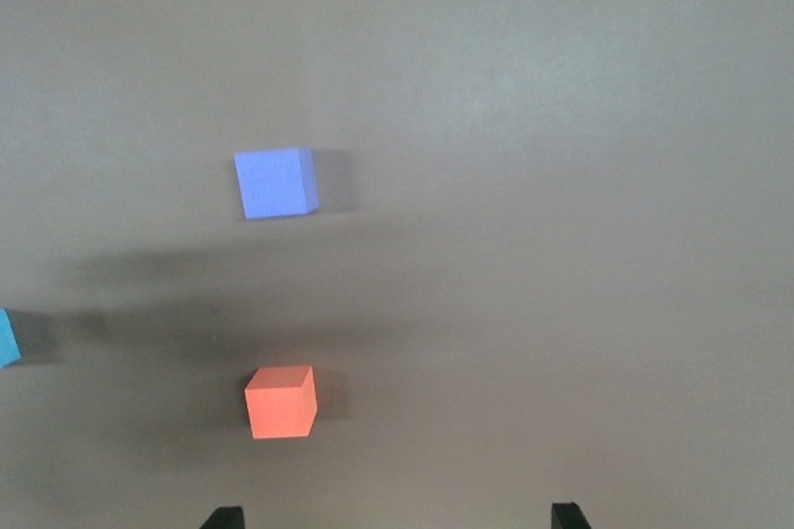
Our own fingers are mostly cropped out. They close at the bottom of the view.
* **L/R of the purple block at x=276, y=183 w.r.t. gripper:** Left
* **the purple block at x=276, y=183 offset from fingertips along pointing direction:** 33.9 cm
* **the orange block at x=281, y=402 L/R of the jaws:** Left
* **the orange block at x=281, y=402 distance along gripper axis:** 39.0 cm
